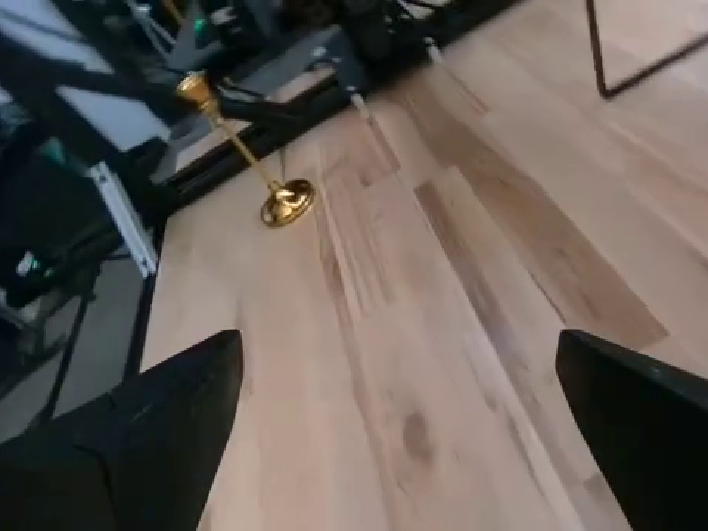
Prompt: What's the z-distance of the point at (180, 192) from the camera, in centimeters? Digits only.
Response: 65.8

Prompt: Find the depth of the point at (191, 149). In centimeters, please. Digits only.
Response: 76.8

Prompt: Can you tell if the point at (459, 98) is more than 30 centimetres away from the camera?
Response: Yep

